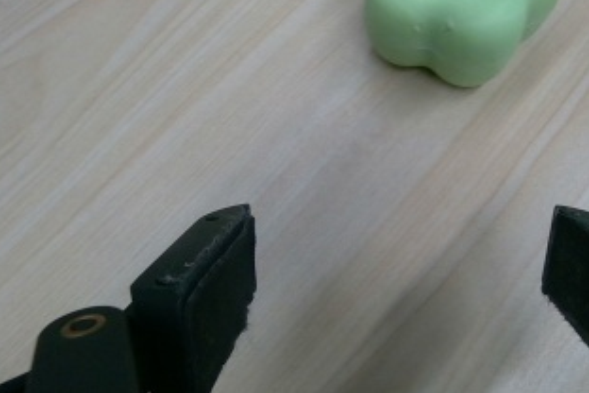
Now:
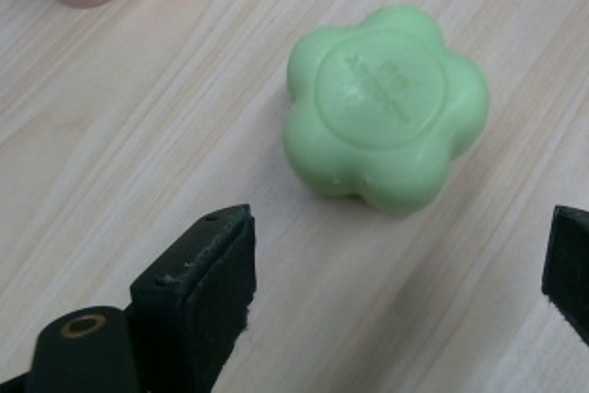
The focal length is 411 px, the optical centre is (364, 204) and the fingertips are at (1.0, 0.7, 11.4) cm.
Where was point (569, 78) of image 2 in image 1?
out of view
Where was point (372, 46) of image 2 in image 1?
out of view
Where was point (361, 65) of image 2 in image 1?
out of view
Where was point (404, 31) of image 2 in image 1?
out of view
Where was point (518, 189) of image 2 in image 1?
[578, 80]
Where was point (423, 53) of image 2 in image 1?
out of view
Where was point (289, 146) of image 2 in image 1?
out of view
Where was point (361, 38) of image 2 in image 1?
out of view
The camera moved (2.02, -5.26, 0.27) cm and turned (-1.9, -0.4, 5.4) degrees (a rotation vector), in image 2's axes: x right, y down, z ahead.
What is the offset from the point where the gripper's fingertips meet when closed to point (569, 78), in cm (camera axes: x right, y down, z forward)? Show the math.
Same point in image 1: out of view, so can't triangulate
Depth ≈ 15.3 cm
Right of the camera = (x - centre x) · depth / focal length = (569 - 364) · 15.3 / 411 = 7.6 cm
Down from the camera = (y - centre y) · depth / focal length = (78 - 204) · 15.3 / 411 = -4.7 cm
From the fingertips = (right, down, depth) - fingertips = (7.6, -4.7, 15.3) - (1.0, 0.7, 11.4) = (6.6, -5.4, 3.9) cm
If I closed now, would that point be between the fingertips? no
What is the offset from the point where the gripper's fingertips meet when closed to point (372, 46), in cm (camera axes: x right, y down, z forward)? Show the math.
Same point in image 1: out of view, so can't triangulate
Depth ≈ 12.0 cm
Right of the camera = (x - centre x) · depth / focal length = (372 - 364) · 12.0 / 411 = 0.2 cm
Down from the camera = (y - centre y) · depth / focal length = (46 - 204) · 12.0 / 411 = -4.6 cm
From the fingertips = (right, down, depth) - fingertips = (0.2, -4.6, 12.0) - (1.0, 0.7, 11.4) = (-0.8, -5.3, 0.6) cm
If I closed now, would that point be between the fingertips? no
